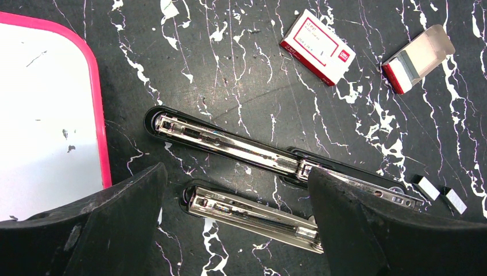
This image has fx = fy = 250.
What is the real-world size of the open staple box located at column 418, row 56 at its longest, in metres? Return JSON.
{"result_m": 0.078}
Give the true size of the closed staple box located at column 317, row 46 along its longest axis. Give it in metres. Return JSON.
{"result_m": 0.070}
Not the length, the width: how wide is the closed staple box located at column 317, row 46, in metres? Return JSON.
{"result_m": 0.041}
depth of the stapler located at column 230, row 144
Give it in metres. Return JSON.
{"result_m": 0.213}
Can you measure the open staple box located at column 418, row 56 to the stapler located at column 230, row 144, in metres? Return JSON.
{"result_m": 0.229}
